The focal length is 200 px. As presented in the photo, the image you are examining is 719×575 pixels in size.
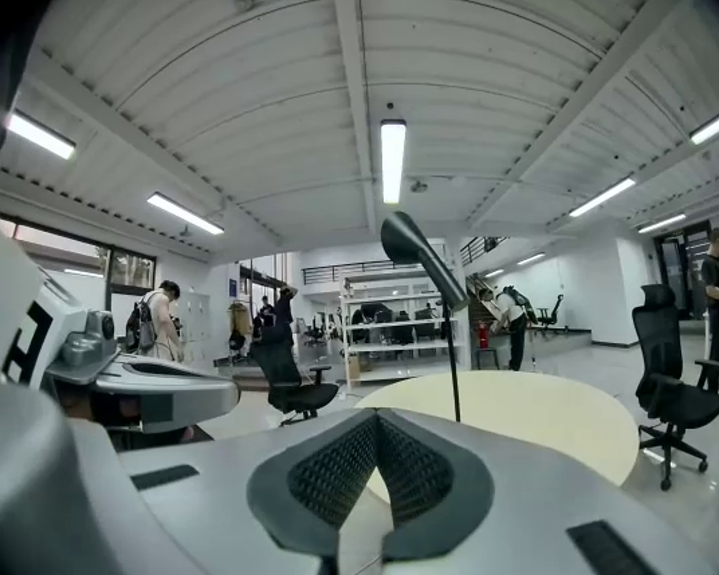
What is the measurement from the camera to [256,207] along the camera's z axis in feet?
9.674

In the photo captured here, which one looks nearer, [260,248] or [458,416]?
[458,416]

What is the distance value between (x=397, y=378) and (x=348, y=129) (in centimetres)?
349.9

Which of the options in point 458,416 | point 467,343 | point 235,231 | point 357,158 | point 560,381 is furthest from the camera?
point 235,231

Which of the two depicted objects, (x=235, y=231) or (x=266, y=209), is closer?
(x=266, y=209)

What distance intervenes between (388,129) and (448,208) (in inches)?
91.44

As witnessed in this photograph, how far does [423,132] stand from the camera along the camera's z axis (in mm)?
1775

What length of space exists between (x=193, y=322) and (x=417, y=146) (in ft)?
15.404

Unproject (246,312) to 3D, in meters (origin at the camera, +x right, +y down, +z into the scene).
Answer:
(-2.920, 0.609, 4.928)

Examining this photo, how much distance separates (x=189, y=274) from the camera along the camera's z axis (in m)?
3.999

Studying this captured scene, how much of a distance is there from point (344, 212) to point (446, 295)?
325.0 cm

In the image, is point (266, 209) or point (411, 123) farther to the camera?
point (266, 209)

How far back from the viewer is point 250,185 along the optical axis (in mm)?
2429

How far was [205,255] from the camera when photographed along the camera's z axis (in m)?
4.367

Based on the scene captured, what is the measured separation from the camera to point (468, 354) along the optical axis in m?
3.068

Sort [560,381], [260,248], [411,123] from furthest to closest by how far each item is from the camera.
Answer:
[260,248], [411,123], [560,381]

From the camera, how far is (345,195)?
2890 mm

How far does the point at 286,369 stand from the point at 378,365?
2.227 meters

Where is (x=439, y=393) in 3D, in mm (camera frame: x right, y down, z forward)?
(363, 485, 820)

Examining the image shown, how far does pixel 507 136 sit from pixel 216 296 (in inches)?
248.64

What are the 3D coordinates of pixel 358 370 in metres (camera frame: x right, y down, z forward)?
(-0.024, 1.364, 3.189)

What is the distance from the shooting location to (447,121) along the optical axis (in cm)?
160.4

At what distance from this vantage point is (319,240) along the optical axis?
4085 mm
